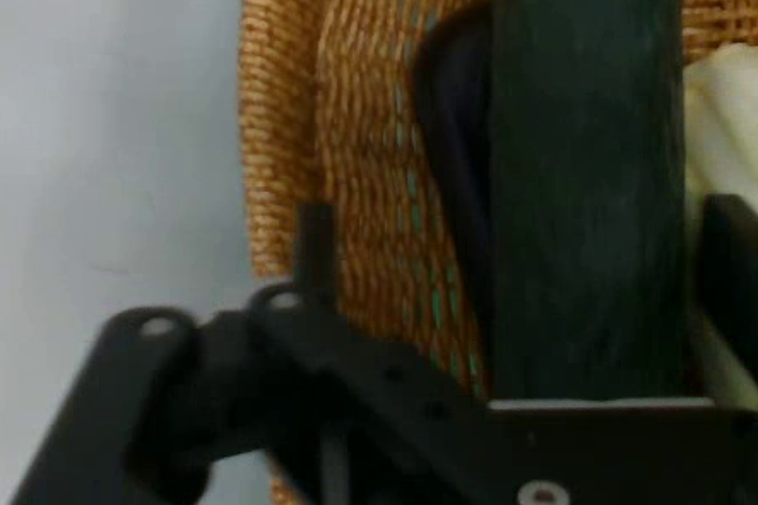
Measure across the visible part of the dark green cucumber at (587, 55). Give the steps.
Physical span ≈ 3.6 cm
Edge pixels: (494, 54), (680, 56)
Apparent span = sqrt((680 - 494)^2 + (56 - 54)^2) = 186 px
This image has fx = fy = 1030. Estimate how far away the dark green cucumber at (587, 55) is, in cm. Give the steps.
Distance = focal length * physical span / apparent span = 1030 * 3.6 / 186 = 19.9 cm
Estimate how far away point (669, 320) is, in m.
0.193
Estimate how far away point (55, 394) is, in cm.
28.1
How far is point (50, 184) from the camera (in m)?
0.284
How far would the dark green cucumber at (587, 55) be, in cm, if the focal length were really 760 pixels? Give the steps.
Distance = focal length * physical span / apparent span = 760 * 3.6 / 186 = 14.7 cm
